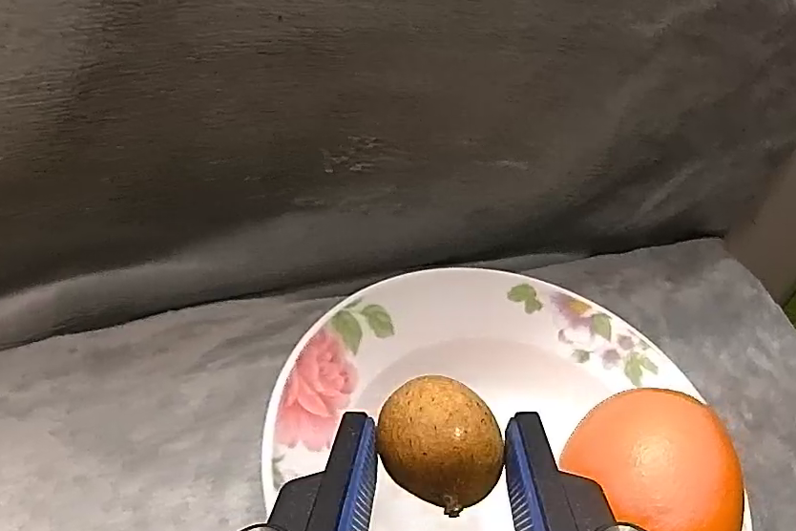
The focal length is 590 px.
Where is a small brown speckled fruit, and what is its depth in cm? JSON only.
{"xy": [441, 442], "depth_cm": 11.3}
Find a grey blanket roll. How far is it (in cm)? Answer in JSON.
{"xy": [224, 27], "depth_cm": 14.7}
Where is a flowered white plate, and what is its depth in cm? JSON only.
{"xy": [453, 323], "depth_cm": 22.8}
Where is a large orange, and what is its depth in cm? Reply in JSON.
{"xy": [656, 477], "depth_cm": 15.6}
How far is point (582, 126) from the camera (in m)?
0.257
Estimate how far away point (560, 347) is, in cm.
24.0
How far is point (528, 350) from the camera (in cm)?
23.8
